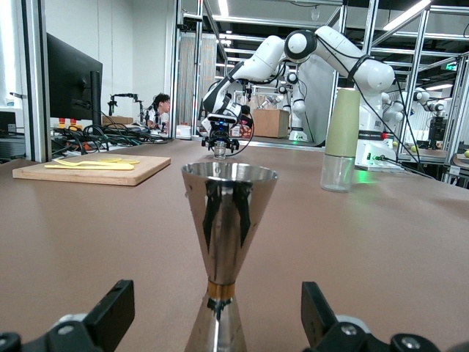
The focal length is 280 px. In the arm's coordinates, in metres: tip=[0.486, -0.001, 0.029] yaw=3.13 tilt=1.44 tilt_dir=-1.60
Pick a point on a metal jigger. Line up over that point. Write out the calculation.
Metal jigger: pixel (229, 194)
Where the gripper would land: (219, 286)
Error right in the image ≈ 0.002 m
Error up in the image ≈ -0.032 m (as if seen from straight overhead; perspective puts the point's pixel above the landing spot)
Image right, in the arm's axes = (cos(yaw), sin(yaw)) = (cos(3.13), sin(3.13)) = (-1.000, 0.012)
Image up, in the arm's axes = (-sin(yaw), cos(yaw)) = (-0.012, -1.000)
Move = error right * image right + error up * image up = 0.002 * (-1.000, 0.012) + (-0.032) * (-0.012, -1.000) = (-0.002, 0.032) m
Goal = tip + move = (0.486, -0.001) + (-0.002, 0.032) = (0.484, 0.031) m
Distance to move = sqrt((-0.002)^2 + 0.032^2) = 0.032 m
Lined up before the move (within 0.02 m)? 0.032 >= 0.02, so no
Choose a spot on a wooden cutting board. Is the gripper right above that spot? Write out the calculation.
Wooden cutting board: pixel (130, 177)
Where the gripper would land: (219, 286)
Error right in the image ≈ -0.198 m
Error up in the image ≈ 0.403 m
Image right, in the arm's axes = (cos(yaw), sin(yaw)) = (cos(3.13), sin(3.13)) = (-1.000, 0.012)
Image up, in the arm's axes = (-sin(yaw), cos(yaw)) = (-0.012, -1.000)
Move = error right * image right + error up * image up = -0.198 * (-1.000, 0.012) + 0.403 * (-0.012, -1.000) = (0.193, -0.405) m
Goal = tip + move = (0.486, -0.001) + (0.193, -0.405) = (0.679, -0.406) m
Distance to move = sqrt(0.193^2 + (-0.405)^2) = 0.449 m
Lined up (within 0.02 m)? 0.449 >= 0.02, so no
